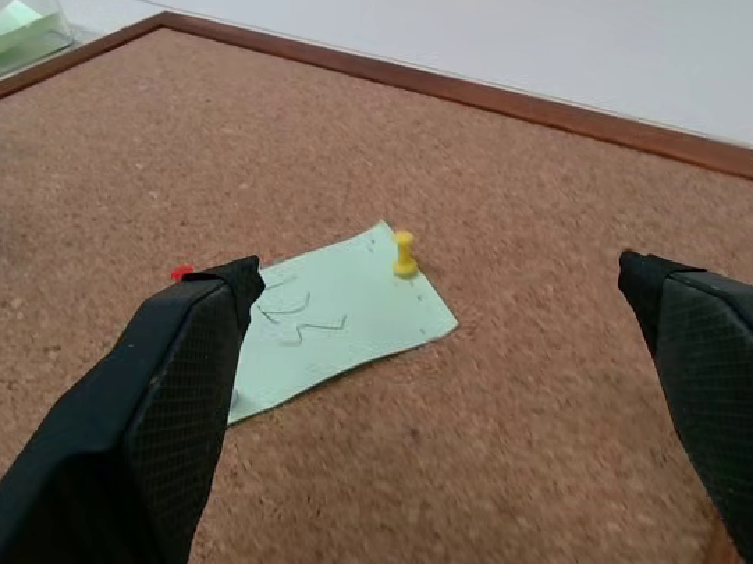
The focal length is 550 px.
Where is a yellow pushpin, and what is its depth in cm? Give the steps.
Pixel: (407, 252)
Endpoints: (405, 230), (405, 277)
Size in the image = 277 - 230 = 47 px
Physical size ~ 1.5 cm
Depth = focal length * physical size / size in the image = 550 * 1.5 / 47 = 17.6 cm
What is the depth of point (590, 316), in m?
0.156
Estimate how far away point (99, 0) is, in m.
0.429
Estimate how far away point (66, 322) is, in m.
0.169
